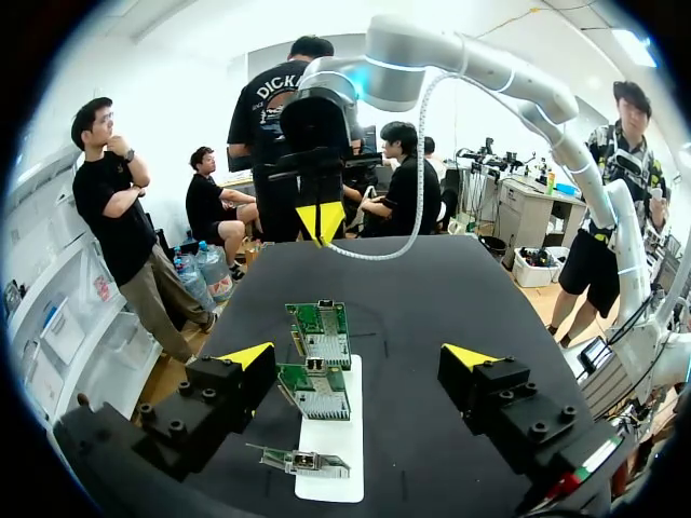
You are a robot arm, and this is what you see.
Guess how far the surface at (445, 202) is from the lens. Roughly 2099mm.
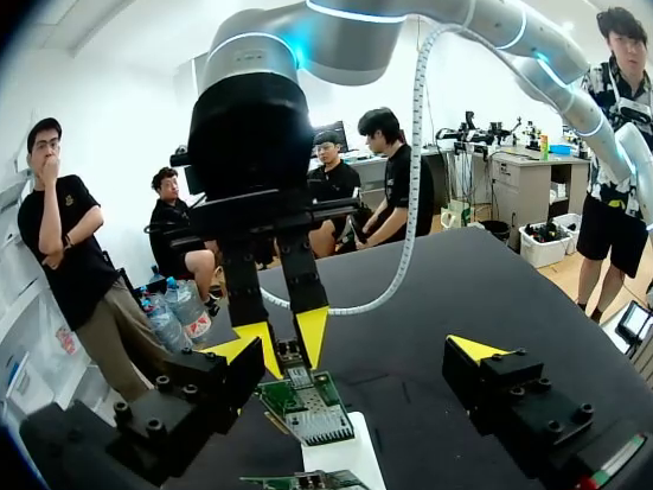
Guess how far the surface at (544, 220) is from the lens. Roughly 1442mm.
